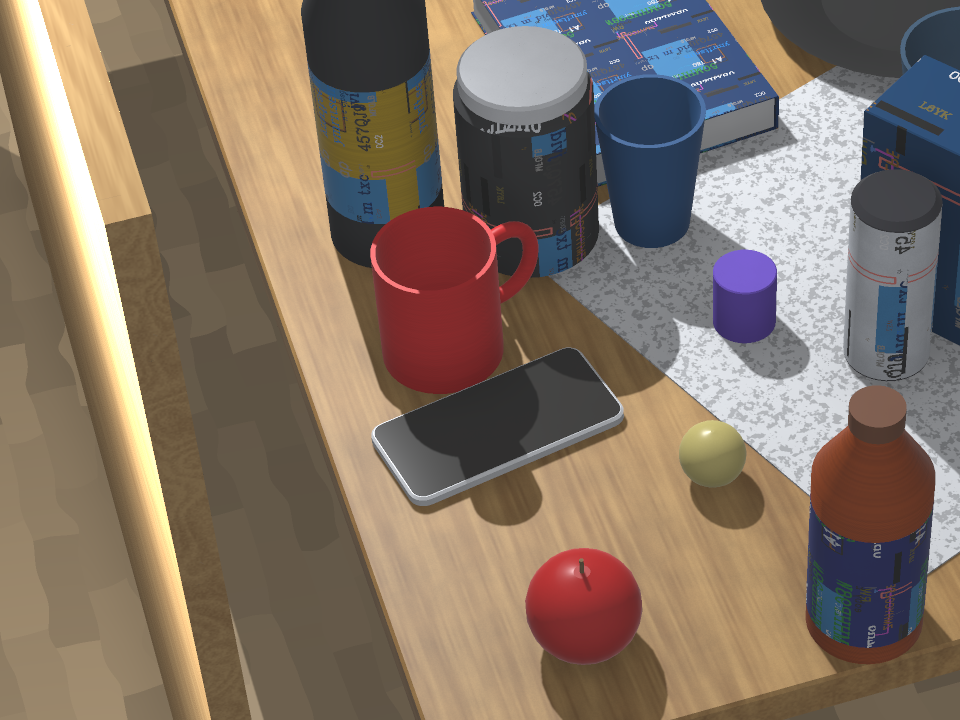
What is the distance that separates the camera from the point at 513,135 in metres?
1.691

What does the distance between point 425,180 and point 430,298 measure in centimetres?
12.8

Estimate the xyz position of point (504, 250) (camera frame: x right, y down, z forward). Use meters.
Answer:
(0.016, -0.069, 1.764)

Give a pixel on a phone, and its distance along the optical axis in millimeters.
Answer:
(496, 426), 1688 millimeters

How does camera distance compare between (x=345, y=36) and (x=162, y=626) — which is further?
(x=162, y=626)

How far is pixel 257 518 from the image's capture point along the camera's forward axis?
251.6 centimetres

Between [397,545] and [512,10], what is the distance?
46.0 cm

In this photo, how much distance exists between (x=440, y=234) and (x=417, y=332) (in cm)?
7.4

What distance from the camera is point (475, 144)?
1.711 metres

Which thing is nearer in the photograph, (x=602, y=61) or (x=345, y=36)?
(x=345, y=36)

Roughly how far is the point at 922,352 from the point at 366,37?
38.7 cm

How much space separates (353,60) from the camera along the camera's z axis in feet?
5.495

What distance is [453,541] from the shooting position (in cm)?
163.8

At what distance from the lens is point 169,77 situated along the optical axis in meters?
2.951

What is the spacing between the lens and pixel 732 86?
6.096 feet

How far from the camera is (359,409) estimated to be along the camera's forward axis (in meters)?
1.716

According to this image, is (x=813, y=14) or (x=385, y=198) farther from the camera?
(x=813, y=14)

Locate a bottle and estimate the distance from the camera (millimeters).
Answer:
(869, 533), 1477 millimeters

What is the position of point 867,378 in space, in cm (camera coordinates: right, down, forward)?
(23.7, 1.1, 170.7)
